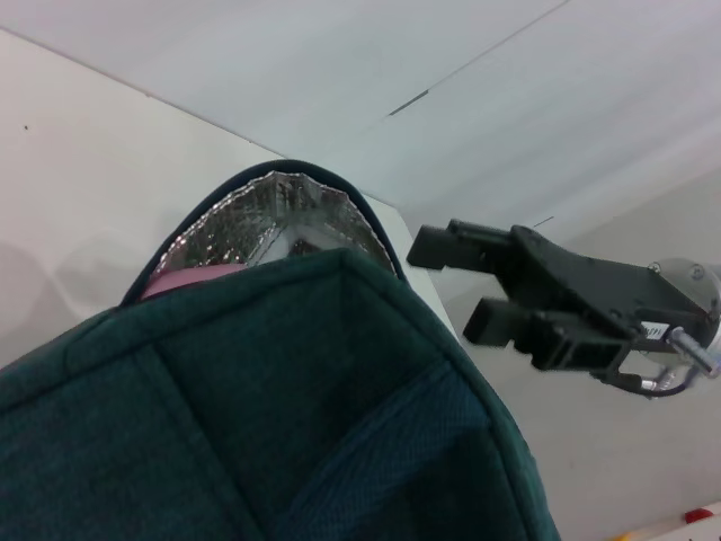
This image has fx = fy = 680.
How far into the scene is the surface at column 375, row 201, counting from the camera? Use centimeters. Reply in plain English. The surface at column 375, row 201 sits 86.4 centimetres from the camera.
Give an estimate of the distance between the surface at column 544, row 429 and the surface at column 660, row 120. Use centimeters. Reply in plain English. A string stretched from the surface at column 544, row 429 to the surface at column 660, row 120 would measure 90.3 centimetres.
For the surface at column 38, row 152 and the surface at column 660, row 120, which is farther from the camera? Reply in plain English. From the camera's viewpoint, the farther of the surface at column 38, row 152 and the surface at column 660, row 120 is the surface at column 660, row 120.
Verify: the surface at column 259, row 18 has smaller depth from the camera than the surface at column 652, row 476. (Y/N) Y
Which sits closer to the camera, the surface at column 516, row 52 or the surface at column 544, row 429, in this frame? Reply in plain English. In the depth comparison of the surface at column 516, row 52 and the surface at column 544, row 429, the closer one is the surface at column 516, row 52.
